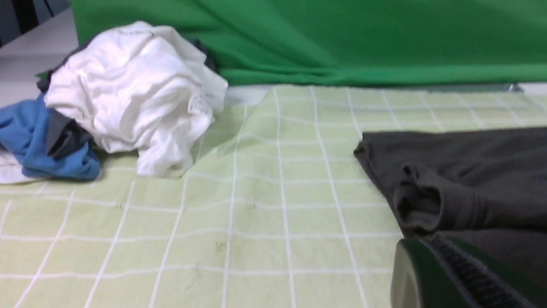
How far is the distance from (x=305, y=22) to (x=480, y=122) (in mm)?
258

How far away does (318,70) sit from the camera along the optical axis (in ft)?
2.08

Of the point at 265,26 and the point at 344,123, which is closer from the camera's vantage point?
the point at 344,123

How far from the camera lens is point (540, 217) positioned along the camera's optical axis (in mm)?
290

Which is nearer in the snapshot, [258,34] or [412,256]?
[412,256]

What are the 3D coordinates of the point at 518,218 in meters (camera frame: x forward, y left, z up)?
(0.290, -0.156, -0.041)

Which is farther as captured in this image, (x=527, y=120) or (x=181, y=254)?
(x=527, y=120)

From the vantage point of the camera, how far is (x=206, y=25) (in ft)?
2.02

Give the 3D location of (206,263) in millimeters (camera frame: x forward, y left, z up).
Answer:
(324, 49, -80)

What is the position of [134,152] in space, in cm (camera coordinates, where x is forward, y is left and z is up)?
(46.9, 14.8, 0.2)

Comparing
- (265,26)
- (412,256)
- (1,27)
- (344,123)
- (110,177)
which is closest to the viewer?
(412,256)

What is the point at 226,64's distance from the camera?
0.64 metres

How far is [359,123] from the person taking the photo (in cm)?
52.6

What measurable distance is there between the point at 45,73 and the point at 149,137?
359 millimetres

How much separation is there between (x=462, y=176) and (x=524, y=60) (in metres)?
0.36

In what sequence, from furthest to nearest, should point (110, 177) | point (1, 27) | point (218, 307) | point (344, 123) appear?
point (1, 27)
point (344, 123)
point (110, 177)
point (218, 307)

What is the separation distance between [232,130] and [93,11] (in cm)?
27.5

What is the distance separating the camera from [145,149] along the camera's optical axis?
1.462 feet

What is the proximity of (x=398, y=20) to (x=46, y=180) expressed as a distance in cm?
47.8

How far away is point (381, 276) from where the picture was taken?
1.047ft

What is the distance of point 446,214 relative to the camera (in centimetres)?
29.8

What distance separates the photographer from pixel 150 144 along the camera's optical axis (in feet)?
1.45
